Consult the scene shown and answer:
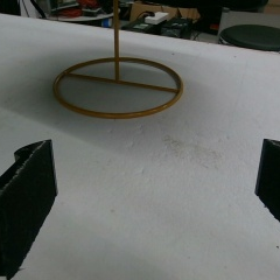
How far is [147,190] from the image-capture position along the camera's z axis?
0.181 meters

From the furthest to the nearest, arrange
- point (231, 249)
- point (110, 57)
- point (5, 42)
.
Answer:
point (5, 42)
point (110, 57)
point (231, 249)

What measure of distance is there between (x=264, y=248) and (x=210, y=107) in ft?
0.516

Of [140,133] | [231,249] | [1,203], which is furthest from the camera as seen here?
[140,133]

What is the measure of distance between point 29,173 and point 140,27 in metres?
1.645

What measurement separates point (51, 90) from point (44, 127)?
0.078 m

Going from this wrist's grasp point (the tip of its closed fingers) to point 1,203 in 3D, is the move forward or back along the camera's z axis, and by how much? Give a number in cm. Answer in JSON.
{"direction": "back", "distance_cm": 5.3}

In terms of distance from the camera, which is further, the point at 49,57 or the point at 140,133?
the point at 49,57

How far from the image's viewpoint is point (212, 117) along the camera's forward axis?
260mm

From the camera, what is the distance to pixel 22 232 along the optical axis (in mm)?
69

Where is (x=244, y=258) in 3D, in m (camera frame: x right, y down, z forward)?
(0.059, 0.067, 0.145)

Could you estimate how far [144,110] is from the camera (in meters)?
0.268

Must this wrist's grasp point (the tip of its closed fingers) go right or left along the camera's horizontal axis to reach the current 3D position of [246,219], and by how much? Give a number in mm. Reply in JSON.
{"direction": "right", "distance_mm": 64}

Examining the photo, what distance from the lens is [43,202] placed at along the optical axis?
8.4 cm

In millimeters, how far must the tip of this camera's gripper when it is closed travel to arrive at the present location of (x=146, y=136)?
118

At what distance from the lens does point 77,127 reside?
23.9 centimetres

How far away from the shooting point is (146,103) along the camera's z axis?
27.8 cm

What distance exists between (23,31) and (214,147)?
1.477 feet

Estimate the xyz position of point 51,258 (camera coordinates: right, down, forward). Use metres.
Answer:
(-0.050, 0.067, 0.140)

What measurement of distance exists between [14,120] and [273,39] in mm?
1062

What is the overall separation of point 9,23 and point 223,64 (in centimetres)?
46.0

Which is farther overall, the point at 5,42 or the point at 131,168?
the point at 5,42

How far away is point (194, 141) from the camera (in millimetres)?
227

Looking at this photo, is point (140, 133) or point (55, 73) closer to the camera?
point (140, 133)

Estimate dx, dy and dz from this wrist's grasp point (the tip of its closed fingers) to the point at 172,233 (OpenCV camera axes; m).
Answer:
(0.015, 0.051, 0.043)

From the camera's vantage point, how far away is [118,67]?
0.994ft

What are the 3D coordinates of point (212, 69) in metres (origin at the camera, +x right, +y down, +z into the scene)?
(0.101, -0.099, 0.358)
